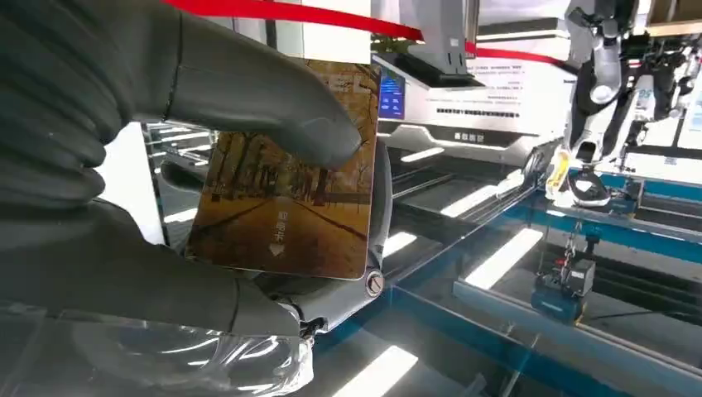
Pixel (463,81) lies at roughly 1.53 metres from the camera.
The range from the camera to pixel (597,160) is 1.79 metres.
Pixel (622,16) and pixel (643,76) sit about 2.55 metres from each other.
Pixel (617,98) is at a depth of 1.73 metres.
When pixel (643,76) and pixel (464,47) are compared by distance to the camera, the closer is pixel (464,47).
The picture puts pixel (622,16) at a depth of 1.66 metres.
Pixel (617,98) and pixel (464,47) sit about 0.85 metres from each other.
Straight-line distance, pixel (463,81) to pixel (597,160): 0.85 metres.
